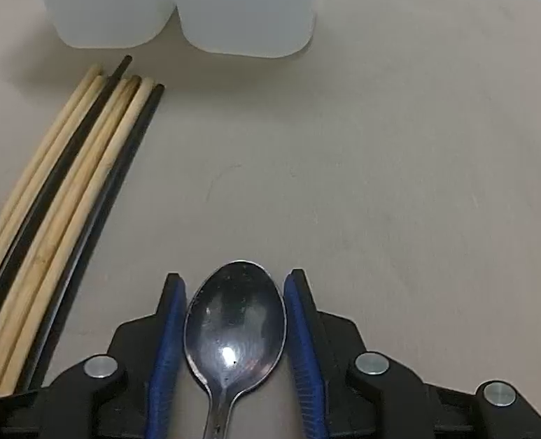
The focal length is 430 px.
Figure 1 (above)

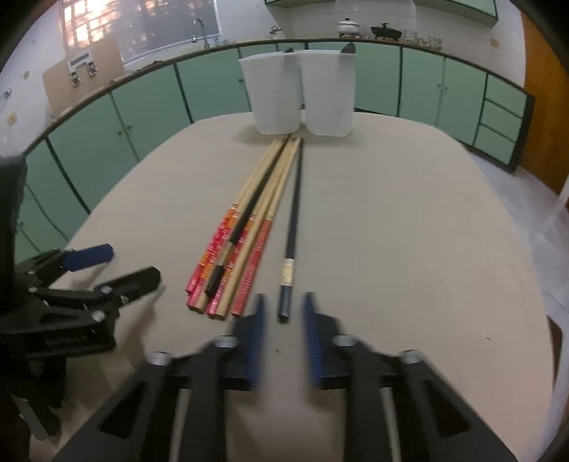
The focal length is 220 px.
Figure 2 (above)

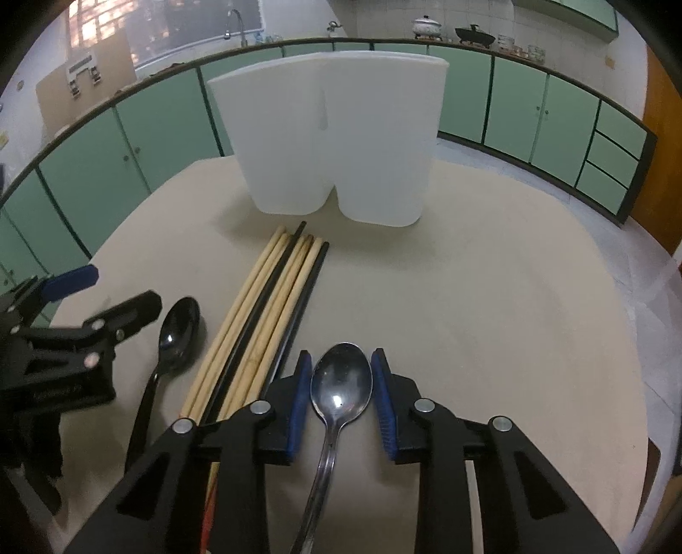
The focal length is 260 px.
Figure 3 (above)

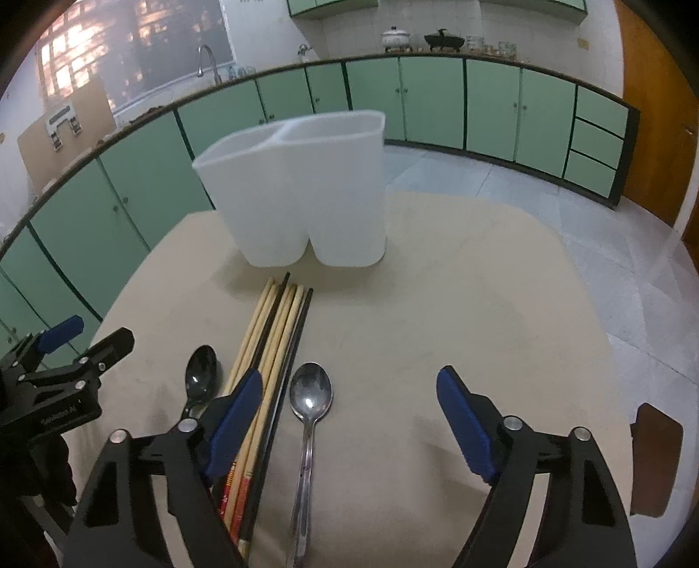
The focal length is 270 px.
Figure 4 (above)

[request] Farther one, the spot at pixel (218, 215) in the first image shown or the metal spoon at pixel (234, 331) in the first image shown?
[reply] The spot at pixel (218, 215) in the first image shown sits farther back.
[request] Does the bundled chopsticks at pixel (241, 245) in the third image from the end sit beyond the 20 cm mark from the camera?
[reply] no
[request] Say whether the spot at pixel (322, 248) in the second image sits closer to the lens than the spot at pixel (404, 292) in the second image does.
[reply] no
